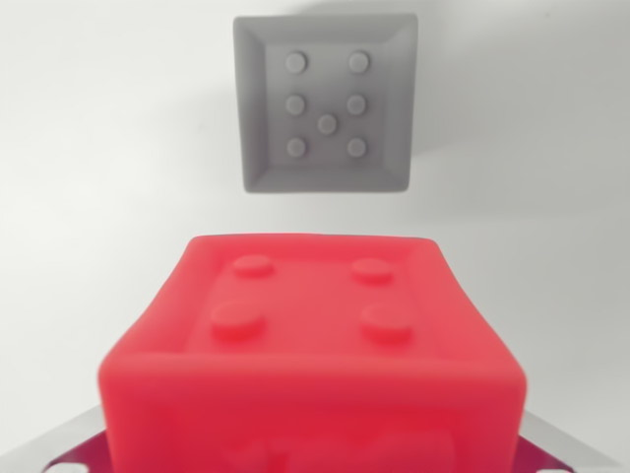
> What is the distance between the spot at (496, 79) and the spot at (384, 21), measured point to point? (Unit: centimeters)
approx 7.6 cm
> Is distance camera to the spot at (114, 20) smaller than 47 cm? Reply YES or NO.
YES
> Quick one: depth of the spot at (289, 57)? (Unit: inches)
I'd estimate 6.0 in.
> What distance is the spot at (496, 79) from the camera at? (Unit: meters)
About 0.204 m from the camera.
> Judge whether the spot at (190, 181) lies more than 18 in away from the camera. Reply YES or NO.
NO
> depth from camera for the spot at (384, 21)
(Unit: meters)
I'd say 0.148 m.
